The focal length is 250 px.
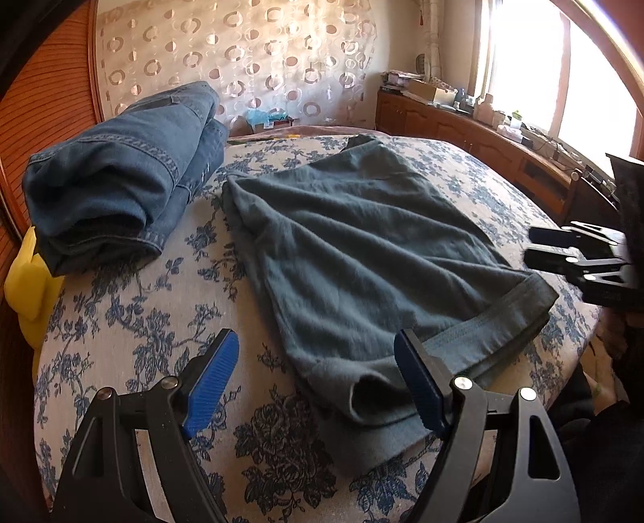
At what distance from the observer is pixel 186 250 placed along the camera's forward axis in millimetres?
183

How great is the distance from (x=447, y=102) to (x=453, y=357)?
1992 millimetres

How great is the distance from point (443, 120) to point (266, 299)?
5.901 ft

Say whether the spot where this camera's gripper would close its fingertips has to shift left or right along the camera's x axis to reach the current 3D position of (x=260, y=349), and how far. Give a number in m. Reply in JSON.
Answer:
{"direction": "left", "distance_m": 0.031}

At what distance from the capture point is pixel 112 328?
0.128 m

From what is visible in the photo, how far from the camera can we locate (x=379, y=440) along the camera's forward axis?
8.5cm

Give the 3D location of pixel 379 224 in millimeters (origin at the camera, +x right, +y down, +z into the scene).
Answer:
(49, -37, 188)

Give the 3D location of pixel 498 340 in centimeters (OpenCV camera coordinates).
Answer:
(10.9, 4.2, 11.6)

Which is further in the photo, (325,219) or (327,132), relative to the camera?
(327,132)

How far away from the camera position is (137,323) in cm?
13.4

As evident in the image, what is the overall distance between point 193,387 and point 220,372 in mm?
21

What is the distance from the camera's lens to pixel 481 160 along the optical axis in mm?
1154

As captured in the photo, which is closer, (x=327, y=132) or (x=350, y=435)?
(x=350, y=435)

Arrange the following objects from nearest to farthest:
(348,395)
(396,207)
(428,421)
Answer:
(428,421), (348,395), (396,207)

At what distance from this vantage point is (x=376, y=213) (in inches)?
7.61

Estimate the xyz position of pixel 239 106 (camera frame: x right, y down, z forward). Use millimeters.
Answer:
(-593, -1267, 1552)

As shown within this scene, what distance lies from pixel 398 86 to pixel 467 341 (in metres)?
2.239

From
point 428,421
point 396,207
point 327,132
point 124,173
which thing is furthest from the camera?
point 327,132

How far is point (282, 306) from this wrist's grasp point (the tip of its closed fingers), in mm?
26

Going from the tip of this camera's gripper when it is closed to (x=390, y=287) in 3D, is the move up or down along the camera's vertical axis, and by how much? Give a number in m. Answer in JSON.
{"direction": "up", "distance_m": 0.025}

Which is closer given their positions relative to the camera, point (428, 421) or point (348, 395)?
point (428, 421)

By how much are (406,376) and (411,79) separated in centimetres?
222.5

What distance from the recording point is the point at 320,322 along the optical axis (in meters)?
0.133

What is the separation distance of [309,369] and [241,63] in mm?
2058

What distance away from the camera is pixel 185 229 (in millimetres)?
202

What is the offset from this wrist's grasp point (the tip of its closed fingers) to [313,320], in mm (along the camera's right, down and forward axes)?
(-1, -8, 3)

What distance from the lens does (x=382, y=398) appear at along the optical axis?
9.6 centimetres
